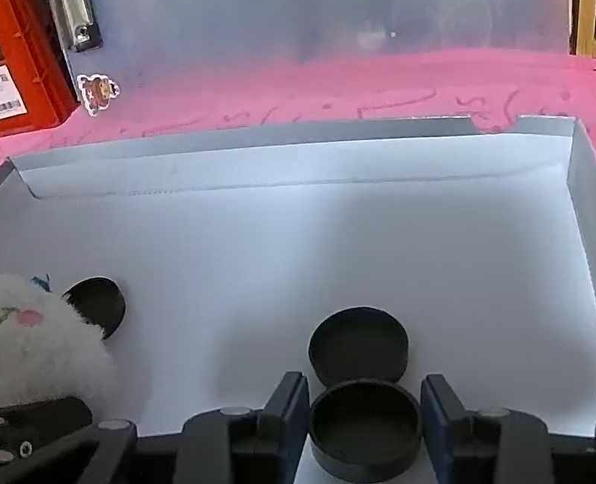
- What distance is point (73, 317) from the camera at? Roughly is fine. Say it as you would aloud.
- Nineteen centimetres
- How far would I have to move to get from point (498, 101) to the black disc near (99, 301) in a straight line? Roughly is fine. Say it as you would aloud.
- Twenty-three centimetres
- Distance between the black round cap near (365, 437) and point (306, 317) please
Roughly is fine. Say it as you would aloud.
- Six centimetres
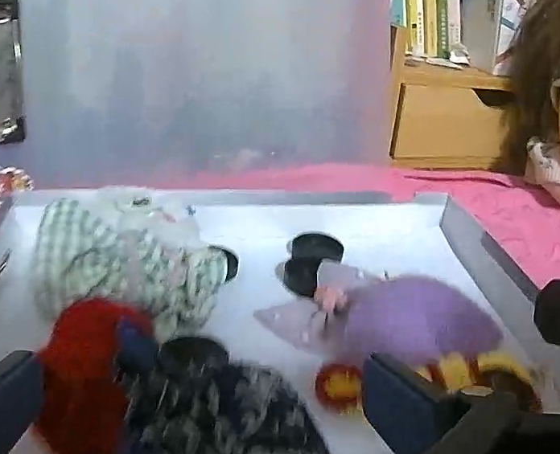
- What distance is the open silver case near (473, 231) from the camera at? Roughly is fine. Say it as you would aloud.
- Thirty-seven centimetres
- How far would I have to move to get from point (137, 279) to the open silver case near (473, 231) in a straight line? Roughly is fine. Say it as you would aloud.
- Twenty-two centimetres
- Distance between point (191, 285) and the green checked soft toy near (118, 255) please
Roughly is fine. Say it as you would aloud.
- Four centimetres
